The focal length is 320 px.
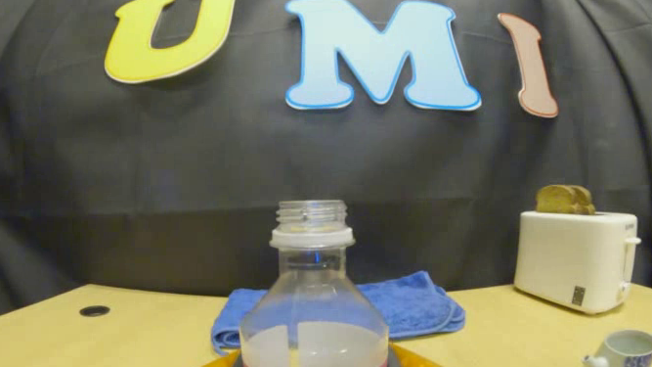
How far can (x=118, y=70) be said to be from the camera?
523mm

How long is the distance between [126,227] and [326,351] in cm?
56.2

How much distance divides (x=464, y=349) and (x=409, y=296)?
158 mm

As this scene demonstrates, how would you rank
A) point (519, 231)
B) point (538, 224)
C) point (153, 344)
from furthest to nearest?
point (519, 231)
point (538, 224)
point (153, 344)

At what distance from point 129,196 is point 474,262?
2.219 feet

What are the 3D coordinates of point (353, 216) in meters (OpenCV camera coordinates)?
(0.047, 0.063, 0.525)

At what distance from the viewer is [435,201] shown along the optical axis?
0.536 meters

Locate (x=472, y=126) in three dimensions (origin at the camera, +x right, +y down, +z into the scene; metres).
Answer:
(0.284, -0.130, 0.553)

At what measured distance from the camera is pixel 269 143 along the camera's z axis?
20.67 inches

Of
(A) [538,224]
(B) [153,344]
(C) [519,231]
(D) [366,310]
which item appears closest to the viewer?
(D) [366,310]

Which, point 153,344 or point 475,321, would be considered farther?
point 475,321

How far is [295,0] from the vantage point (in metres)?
0.555

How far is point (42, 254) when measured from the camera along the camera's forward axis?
0.483 meters

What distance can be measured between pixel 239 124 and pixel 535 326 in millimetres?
603

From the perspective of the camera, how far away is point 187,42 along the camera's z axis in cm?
53.8

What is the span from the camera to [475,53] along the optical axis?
571 mm

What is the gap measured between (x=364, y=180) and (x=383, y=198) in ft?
0.158

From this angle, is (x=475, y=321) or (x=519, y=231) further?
(x=519, y=231)

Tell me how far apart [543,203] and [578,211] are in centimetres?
8.7

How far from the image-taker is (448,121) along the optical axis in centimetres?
54.8

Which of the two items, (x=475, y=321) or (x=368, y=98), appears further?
(x=368, y=98)

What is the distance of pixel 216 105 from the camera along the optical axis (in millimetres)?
527

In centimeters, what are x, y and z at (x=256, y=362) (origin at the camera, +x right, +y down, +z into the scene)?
(-2.6, 7.6, 9.7)
